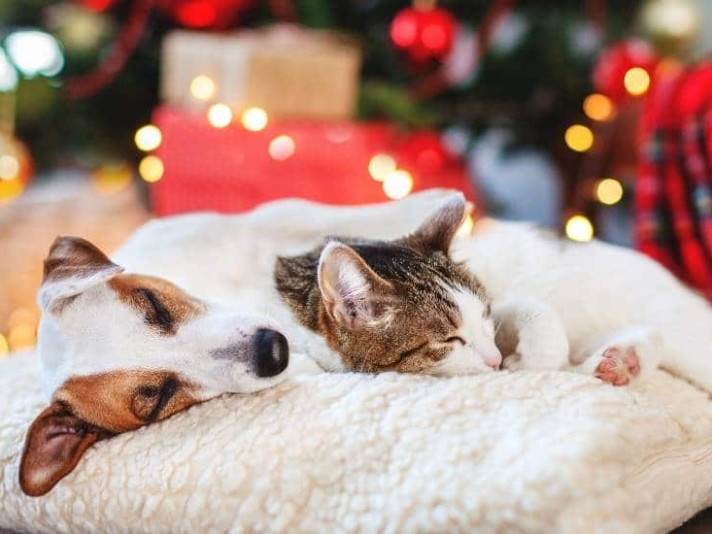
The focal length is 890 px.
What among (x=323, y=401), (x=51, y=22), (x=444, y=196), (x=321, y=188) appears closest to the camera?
(x=323, y=401)

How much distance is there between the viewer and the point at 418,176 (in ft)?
8.21

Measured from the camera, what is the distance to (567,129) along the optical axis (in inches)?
107

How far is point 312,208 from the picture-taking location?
1234 mm

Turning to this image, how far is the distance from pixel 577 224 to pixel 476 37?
3.23 feet

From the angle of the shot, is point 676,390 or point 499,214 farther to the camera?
point 499,214

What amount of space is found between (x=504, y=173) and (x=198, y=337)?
264cm

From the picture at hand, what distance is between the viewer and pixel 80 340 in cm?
93

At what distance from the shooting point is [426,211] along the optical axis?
1.19m

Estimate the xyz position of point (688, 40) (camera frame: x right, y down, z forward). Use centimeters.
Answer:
(97, -66, 255)

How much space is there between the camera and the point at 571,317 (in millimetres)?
1146

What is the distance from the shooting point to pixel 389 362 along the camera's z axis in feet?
3.33

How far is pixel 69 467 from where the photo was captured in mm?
922

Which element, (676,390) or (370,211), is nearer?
(676,390)

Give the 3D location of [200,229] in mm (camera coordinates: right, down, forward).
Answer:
(-202, -49, 1170)

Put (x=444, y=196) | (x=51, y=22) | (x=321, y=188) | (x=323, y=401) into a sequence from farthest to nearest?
(x=51, y=22)
(x=321, y=188)
(x=444, y=196)
(x=323, y=401)

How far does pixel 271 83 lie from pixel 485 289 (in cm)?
131

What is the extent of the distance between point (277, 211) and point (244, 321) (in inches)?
11.8

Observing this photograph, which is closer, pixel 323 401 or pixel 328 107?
pixel 323 401

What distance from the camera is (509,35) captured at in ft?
10.6

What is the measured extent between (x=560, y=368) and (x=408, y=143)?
154 centimetres

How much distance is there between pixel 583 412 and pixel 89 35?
2137 millimetres

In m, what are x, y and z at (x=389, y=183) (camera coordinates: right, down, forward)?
(0.08, -0.20, 2.18)
